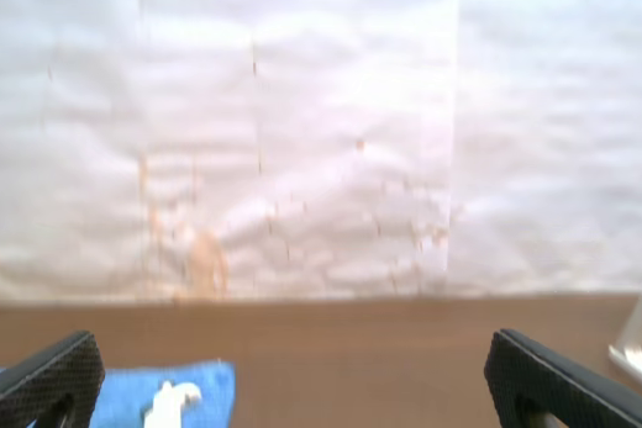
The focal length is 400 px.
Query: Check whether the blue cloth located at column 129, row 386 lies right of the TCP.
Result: No
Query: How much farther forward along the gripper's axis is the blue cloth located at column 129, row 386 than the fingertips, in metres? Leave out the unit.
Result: 0.220
